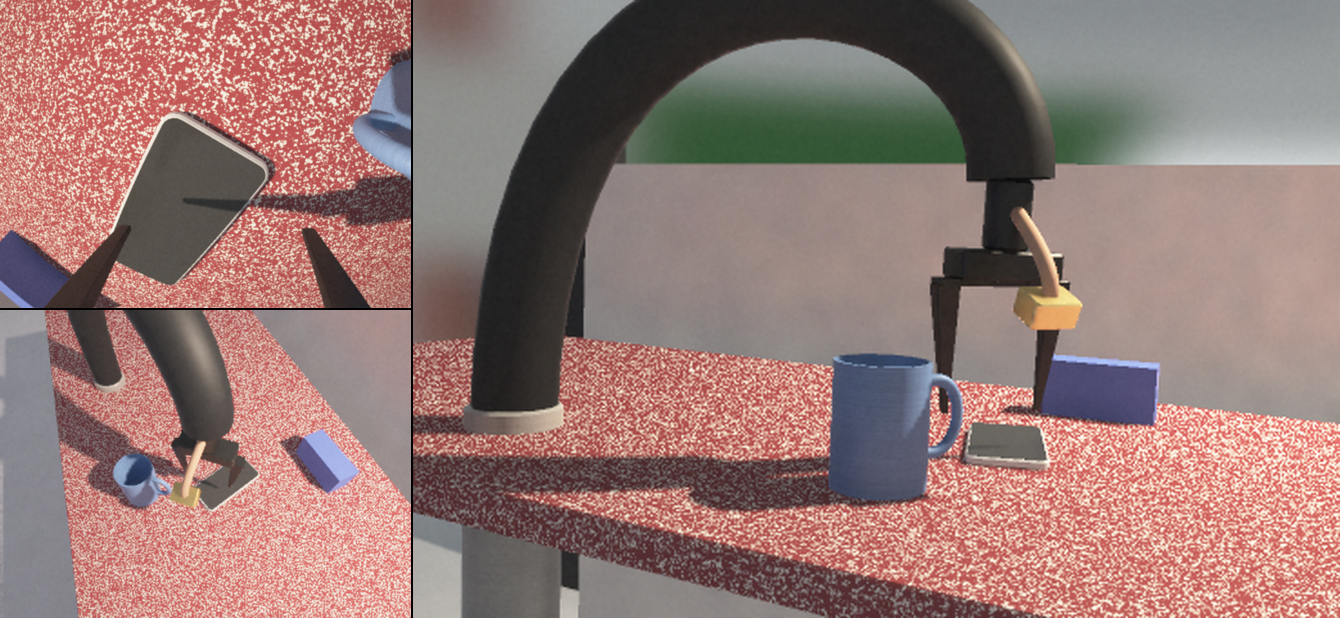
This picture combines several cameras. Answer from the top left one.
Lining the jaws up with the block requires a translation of two hundred thirty millimetres to the left and one hundred thirteen millimetres down.
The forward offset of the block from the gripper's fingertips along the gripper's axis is ten millimetres.
